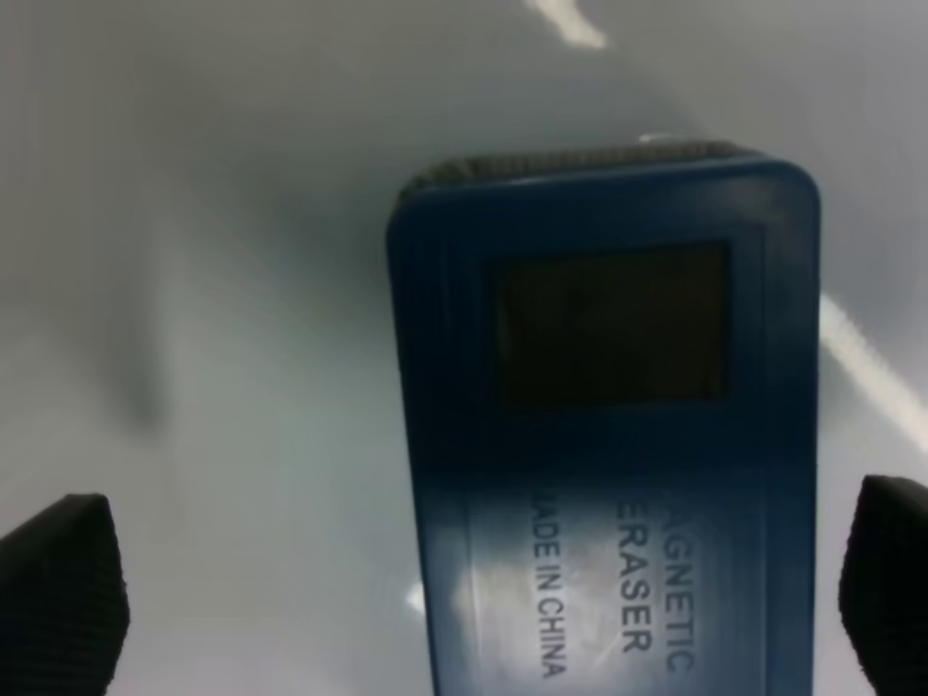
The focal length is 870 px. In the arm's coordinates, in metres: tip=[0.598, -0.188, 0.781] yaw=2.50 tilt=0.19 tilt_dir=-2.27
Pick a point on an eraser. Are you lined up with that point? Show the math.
Eraser: at (625, 435)
Spot straight below the gripper: (482, 464)
Error right in the image ≈ 0.017 m
Error up in the image ≈ 0.020 m
Image right, in the arm's axes = (cos(yaw), sin(yaw)) = (cos(2.50), sin(2.50)) = (-0.801, 0.598)
Image up, in the arm's axes = (-sin(yaw), cos(yaw)) = (-0.598, -0.801)
Move = error right * image right + error up * image up = 0.017 * (-0.801, 0.598) + 0.020 * (-0.598, -0.801) = (-0.026, -0.006) m
New position = tip + move = (0.598, -0.188) + (-0.026, -0.006) = (0.572, -0.194) m
Length of the move = sqrt((-0.026)^2 + (-0.006)^2) = 0.027 m
Lined up (within 0.02 m)? 0.027 >= 0.02, so no
